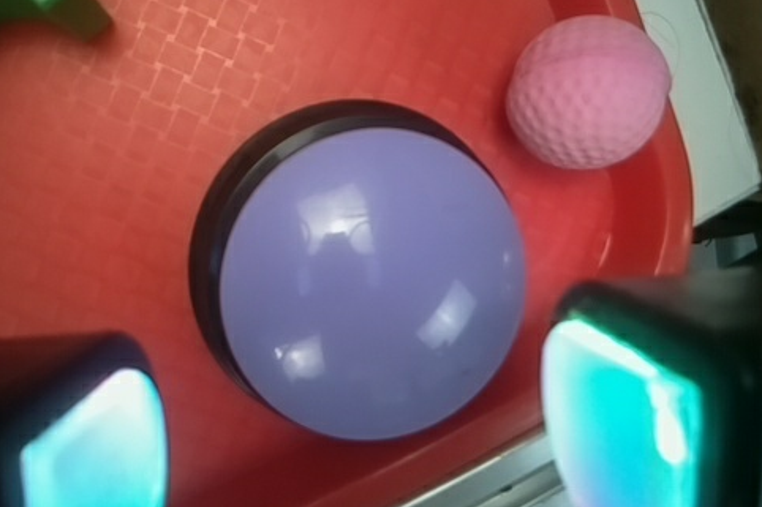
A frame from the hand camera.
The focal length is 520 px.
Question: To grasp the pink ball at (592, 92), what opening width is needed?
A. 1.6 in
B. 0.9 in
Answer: A

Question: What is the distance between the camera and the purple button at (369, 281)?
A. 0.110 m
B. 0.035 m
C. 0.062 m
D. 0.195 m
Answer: A

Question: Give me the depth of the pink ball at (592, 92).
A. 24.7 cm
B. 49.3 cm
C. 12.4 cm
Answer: C

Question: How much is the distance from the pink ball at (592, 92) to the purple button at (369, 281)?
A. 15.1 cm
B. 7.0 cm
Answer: B

